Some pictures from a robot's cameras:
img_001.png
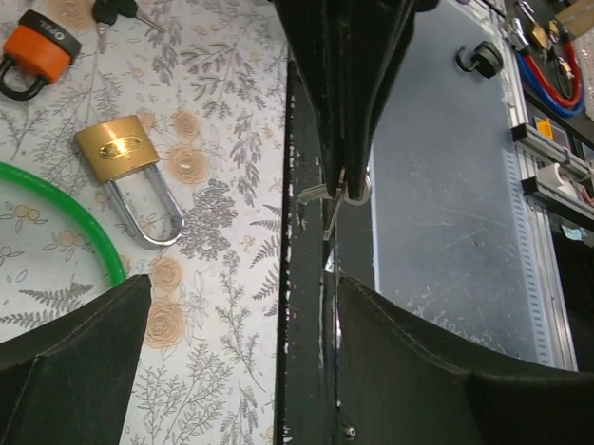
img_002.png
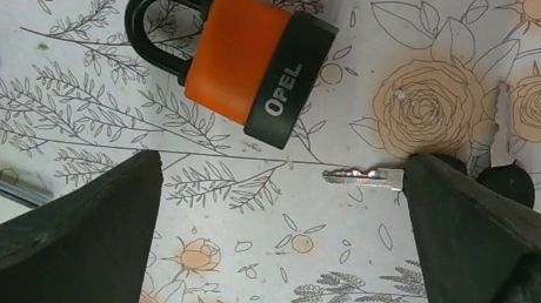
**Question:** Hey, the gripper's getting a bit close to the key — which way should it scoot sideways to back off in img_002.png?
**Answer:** left

